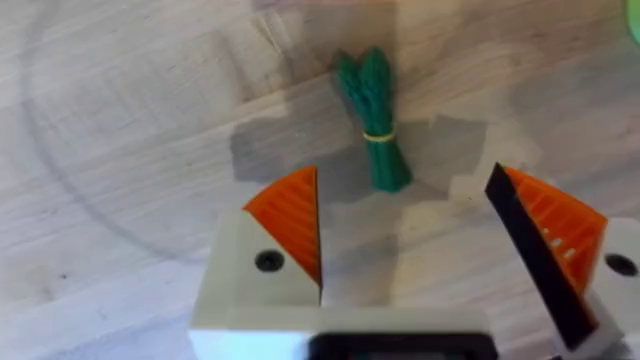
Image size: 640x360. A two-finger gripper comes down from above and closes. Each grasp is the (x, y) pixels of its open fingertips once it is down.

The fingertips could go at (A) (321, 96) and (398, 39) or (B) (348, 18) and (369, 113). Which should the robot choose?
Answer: A

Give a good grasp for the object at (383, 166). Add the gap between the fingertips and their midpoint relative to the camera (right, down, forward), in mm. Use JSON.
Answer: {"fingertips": [[326, 85], [398, 68]], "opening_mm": 37, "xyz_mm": [23, -53, 181]}

